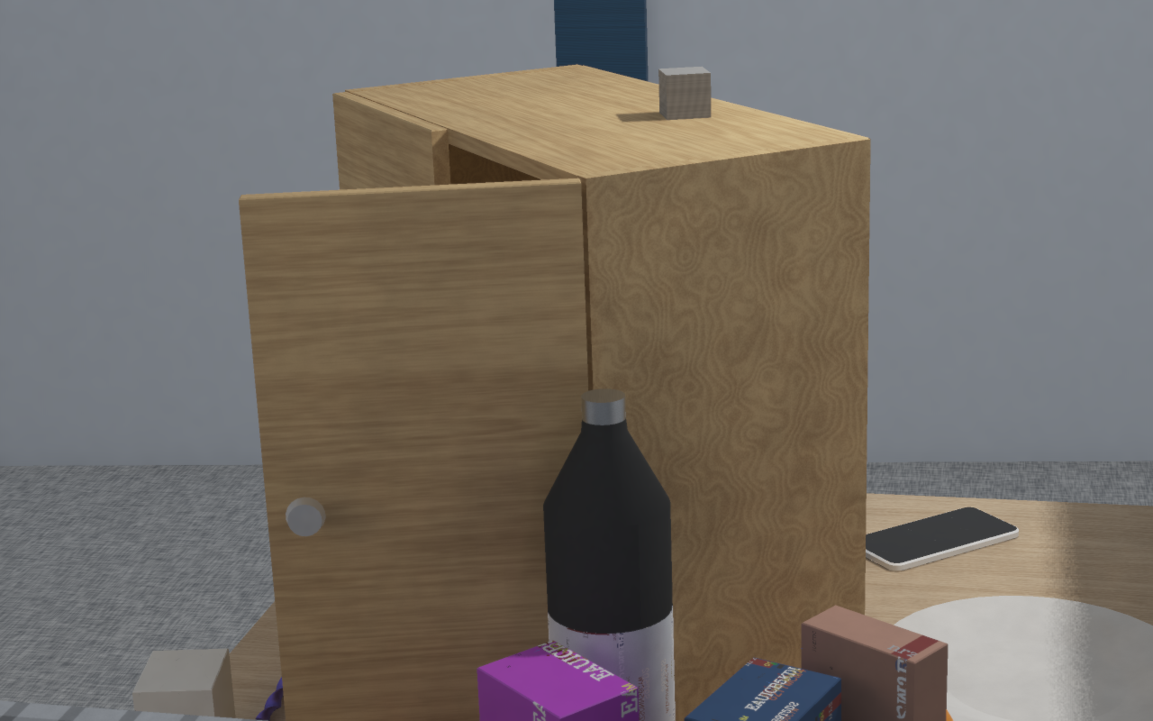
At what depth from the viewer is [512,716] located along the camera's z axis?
3.933 feet

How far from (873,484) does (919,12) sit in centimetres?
105.9

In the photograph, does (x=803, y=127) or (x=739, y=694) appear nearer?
(x=739, y=694)

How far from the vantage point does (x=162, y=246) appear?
4.362 meters

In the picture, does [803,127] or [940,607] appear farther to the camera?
[940,607]

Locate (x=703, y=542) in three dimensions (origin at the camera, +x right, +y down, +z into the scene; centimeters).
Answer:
(9.5, 13.7, 140.1)

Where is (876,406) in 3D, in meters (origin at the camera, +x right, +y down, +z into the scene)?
(0.697, 0.108, 4.337)

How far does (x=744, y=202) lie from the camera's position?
4.400 feet

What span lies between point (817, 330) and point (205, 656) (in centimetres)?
52.9

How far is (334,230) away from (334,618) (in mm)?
289

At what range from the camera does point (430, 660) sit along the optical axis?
1.367 m

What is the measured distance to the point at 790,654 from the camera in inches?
57.77

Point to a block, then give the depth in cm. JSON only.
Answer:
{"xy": [685, 93], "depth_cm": 148.1}

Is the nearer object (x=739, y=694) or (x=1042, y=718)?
(x=739, y=694)

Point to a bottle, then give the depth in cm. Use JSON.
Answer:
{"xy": [612, 557], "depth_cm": 125.1}

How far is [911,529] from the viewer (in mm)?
1798

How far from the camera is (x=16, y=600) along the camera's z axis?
149.35 inches

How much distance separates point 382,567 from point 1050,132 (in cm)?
308.5

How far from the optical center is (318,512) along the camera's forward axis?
1297 millimetres
